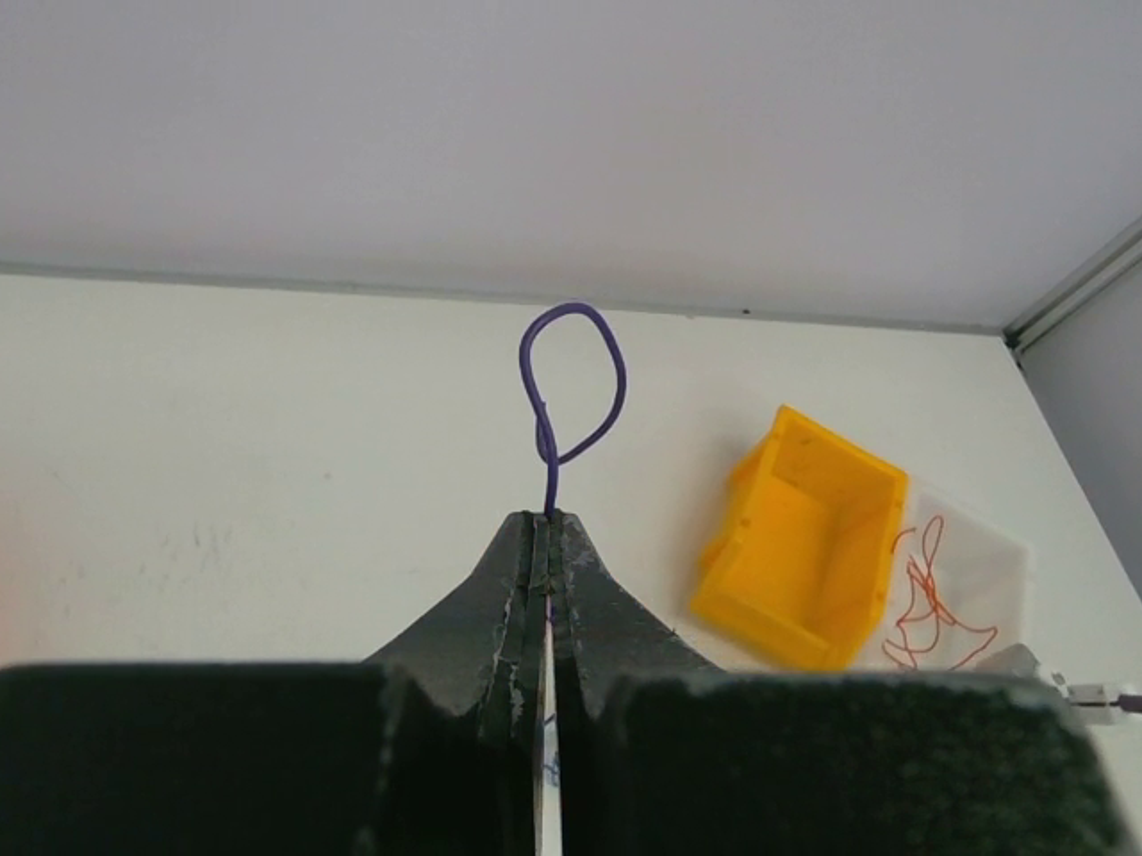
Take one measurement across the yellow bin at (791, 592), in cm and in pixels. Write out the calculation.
Physical span ~ 18.2 cm
Opposite edges: (751, 644), (858, 449)
Span in the image = sqrt((858 - 751)**2 + (644 - 449)**2) = 222 px
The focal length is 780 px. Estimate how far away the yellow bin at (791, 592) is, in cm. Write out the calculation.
Distance from the camera = focal length * physical span / span in the image = 780 * 18.2 / 222 = 63.9 cm
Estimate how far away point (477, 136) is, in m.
0.575
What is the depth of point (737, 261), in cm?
73.1
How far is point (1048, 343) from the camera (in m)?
0.854
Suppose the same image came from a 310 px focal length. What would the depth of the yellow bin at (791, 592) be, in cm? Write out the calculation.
Distance from the camera = focal length * physical span / span in the image = 310 * 18.2 / 222 = 25.4 cm
